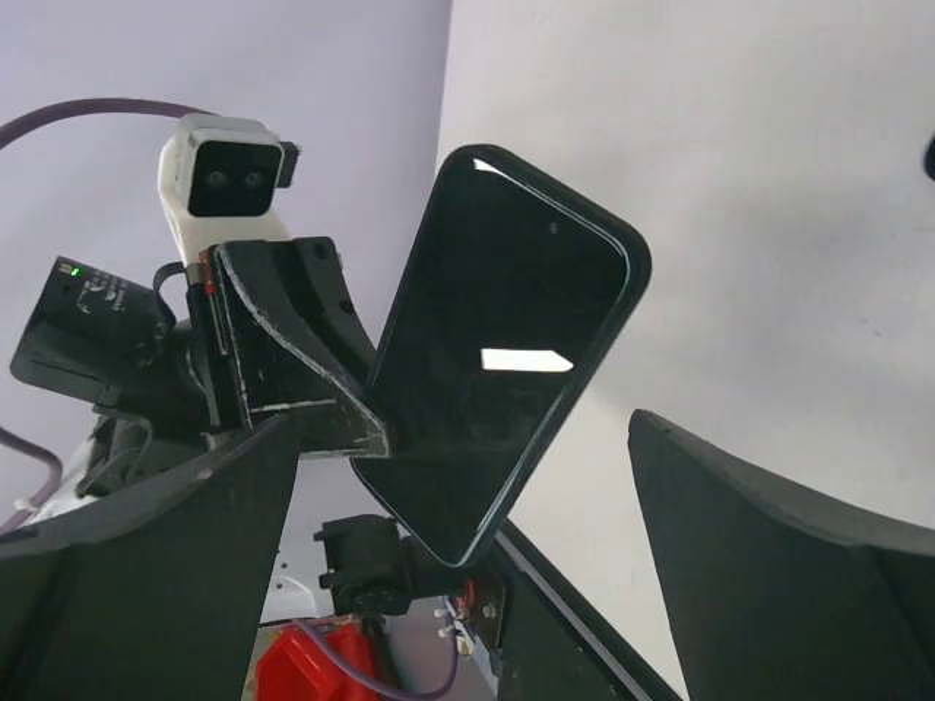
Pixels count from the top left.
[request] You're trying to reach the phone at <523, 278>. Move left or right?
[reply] right
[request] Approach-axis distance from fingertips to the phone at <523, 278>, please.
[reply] 4.8 cm
